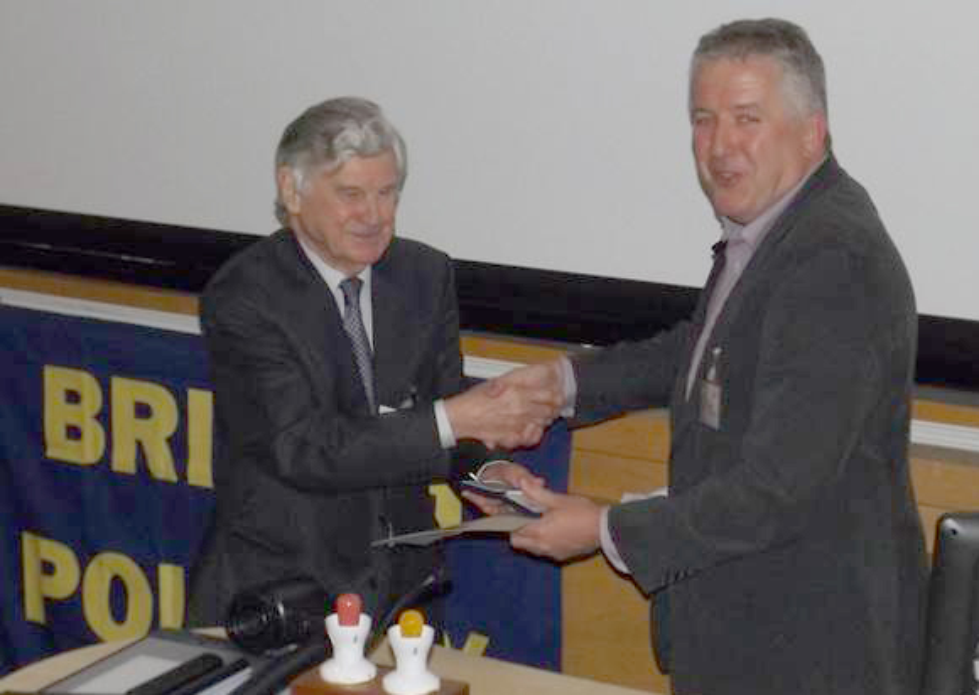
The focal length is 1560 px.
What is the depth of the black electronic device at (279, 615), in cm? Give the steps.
Opposite edges: (225, 625), (332, 603)
Real span ≈ 15.9 cm
Span in the image = √((332 − 225)² + (625 − 603)²) = 109 px
Distance from the camera = focal length × real span / span in the image = 1560 × 15.9 / 109 = 227.6 cm
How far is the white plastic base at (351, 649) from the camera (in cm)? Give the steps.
Opposite edges: (335, 614), (335, 685)
Real span ≈ 9.7 cm
Span in the image = 685 − 614 = 71 px
Distance from the camera = focal length × real span / span in the image = 1560 × 9.7 / 71 = 213.1 cm
